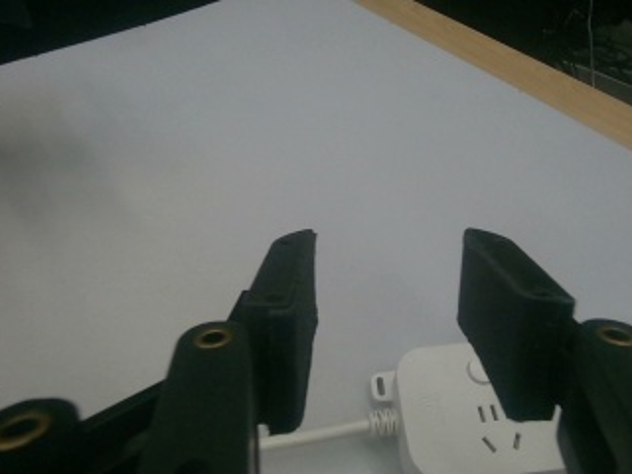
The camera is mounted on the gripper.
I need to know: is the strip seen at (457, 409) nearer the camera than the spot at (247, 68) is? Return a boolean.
true

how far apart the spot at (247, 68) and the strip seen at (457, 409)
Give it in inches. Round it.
16 inches

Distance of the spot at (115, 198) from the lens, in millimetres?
360 millimetres

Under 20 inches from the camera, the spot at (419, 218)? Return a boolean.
true

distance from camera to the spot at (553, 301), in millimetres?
71 millimetres

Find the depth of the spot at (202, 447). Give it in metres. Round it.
0.05 metres

